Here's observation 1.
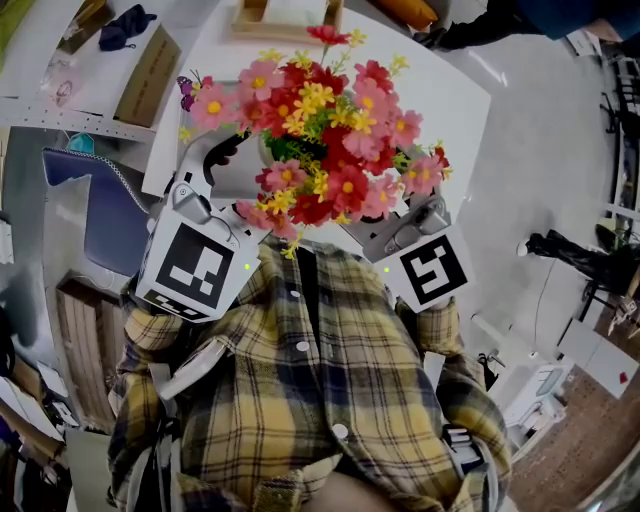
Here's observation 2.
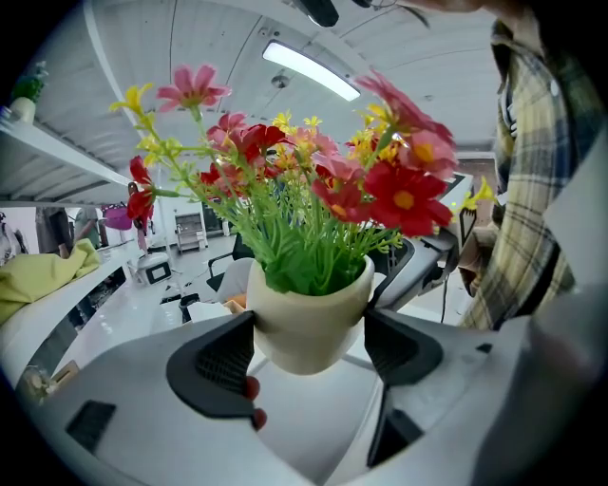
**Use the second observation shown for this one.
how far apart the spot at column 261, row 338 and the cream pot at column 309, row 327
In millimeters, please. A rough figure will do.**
35mm

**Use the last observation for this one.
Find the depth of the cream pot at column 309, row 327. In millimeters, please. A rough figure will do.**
66mm

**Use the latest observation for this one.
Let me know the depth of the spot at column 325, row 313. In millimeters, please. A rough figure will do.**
65mm

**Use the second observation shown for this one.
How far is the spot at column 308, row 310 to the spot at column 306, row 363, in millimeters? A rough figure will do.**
45mm

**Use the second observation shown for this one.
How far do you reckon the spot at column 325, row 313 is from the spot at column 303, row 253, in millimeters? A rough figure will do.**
32mm

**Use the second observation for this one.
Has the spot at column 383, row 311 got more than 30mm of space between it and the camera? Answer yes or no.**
yes

